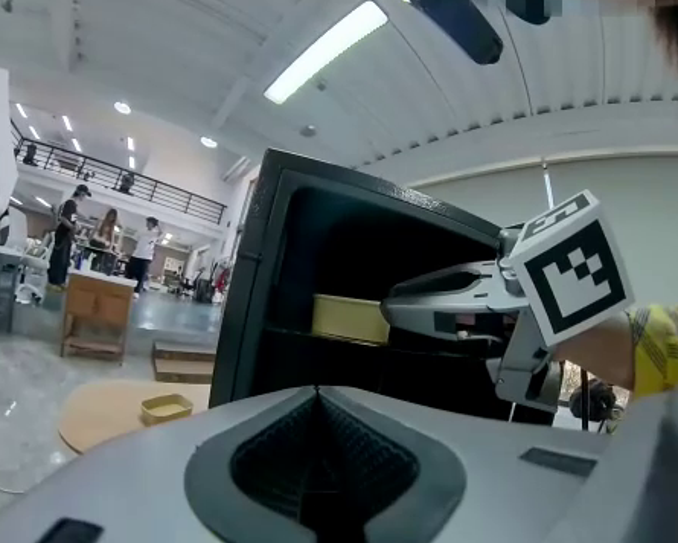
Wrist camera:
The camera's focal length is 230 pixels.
Is there a round wooden board in this image? True or false?
true
Is the point at <433, 112> at less than 2.9 meters from the camera? True or false?
true
Locate any container and estimate the distance from the camera (m). Answer "skip" if you can't see it.
<349, 321>, 0.26 meters
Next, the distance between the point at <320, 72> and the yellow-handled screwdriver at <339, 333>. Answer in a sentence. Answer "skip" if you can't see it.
skip
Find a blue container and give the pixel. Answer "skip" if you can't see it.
skip
